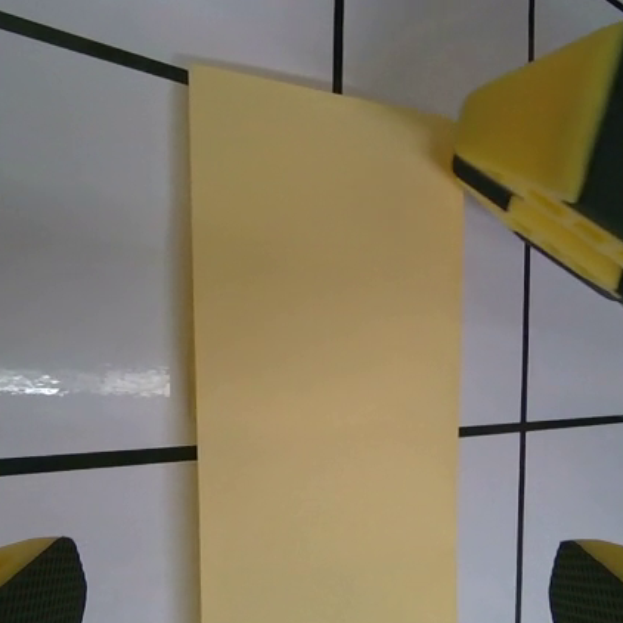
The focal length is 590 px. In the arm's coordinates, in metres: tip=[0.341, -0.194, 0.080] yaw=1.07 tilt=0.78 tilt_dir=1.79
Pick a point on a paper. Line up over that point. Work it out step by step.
Paper: pixel (329, 198)
Spot straight below the gripper: (154, 490)
Offset right in the picture ≈ 0.055 m
Offset up in the picture ≈ 0.085 m
Picture right, in the arm's axes = (cos(yaw), sin(yaw)) = (cos(1.07), sin(1.07)) = (0.480, 0.877)
Picture up, in the arm's axes = (-sin(yaw), cos(yaw)) = (-0.877, 0.480)
Move = offset right * picture right + offset up * picture up = 0.055 * (0.480, 0.877) + 0.085 * (-0.877, 0.480) = (-0.048, 0.089) m
New position = tip + move = (0.341, -0.194) + (-0.048, 0.089) = (0.293, -0.105) m
Distance to move = sqrt((-0.048)^2 + 0.089^2) = 0.101 m
Already lined up (within 0.02 m)? 0.101 >= 0.02, so no
